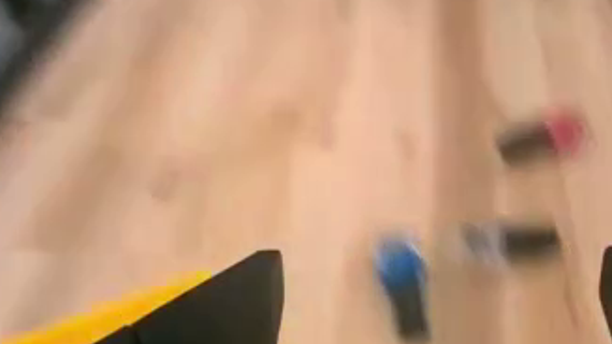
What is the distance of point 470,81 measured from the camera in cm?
44.3

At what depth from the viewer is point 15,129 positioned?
1.544 ft

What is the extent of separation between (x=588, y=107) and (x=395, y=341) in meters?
0.225

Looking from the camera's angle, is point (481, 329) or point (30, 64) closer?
point (481, 329)

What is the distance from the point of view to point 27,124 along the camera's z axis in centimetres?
47.2

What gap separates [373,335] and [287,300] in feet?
0.172

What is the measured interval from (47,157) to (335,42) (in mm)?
229

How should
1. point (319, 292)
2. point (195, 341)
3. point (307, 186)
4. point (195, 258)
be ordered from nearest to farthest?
point (195, 341) < point (319, 292) < point (195, 258) < point (307, 186)

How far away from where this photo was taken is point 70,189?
0.420m

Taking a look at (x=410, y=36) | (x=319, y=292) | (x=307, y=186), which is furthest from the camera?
(x=410, y=36)

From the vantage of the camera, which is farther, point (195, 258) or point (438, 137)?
point (438, 137)

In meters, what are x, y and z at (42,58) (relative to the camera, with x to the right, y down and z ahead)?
(-0.213, -0.093, 0.530)

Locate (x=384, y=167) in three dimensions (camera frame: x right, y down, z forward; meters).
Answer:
(0.052, -0.003, 0.394)

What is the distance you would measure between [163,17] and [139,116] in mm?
130

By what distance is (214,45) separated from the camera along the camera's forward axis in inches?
20.24

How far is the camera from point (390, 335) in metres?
0.313

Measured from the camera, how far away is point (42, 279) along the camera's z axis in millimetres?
371

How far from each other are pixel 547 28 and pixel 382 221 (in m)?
0.239

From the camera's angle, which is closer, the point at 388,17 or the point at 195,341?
the point at 195,341

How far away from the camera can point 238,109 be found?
17.90 inches

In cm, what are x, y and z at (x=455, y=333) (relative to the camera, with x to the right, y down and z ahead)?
(7.8, 8.4, 30.7)

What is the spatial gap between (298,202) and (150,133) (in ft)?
0.430

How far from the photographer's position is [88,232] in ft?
1.285
